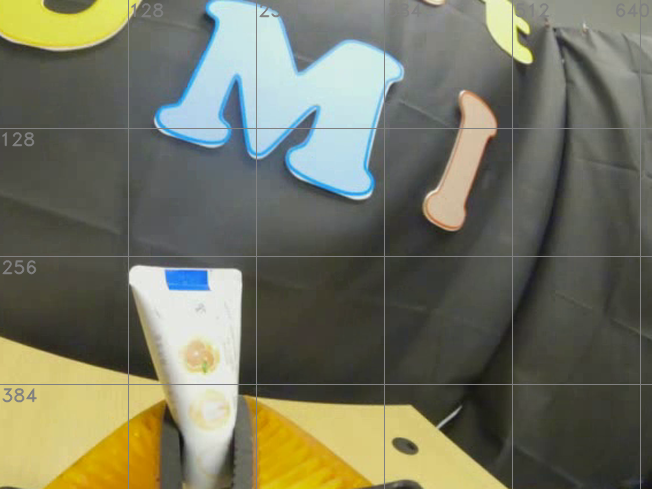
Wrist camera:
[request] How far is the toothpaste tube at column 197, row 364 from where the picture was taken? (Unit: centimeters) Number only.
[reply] 9.3
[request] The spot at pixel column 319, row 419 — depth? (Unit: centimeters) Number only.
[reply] 57.4
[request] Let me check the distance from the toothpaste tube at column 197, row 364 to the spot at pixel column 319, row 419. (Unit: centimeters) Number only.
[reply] 56.7
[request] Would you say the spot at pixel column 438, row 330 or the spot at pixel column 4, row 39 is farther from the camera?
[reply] spot at pixel column 438, row 330
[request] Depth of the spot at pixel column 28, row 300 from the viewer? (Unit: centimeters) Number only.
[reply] 45.2
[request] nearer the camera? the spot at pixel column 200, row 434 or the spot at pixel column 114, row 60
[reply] spot at pixel column 200, row 434
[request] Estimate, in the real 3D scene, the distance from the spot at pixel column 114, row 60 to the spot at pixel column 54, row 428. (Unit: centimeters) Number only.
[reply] 63.7
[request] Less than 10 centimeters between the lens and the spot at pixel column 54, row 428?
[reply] nope
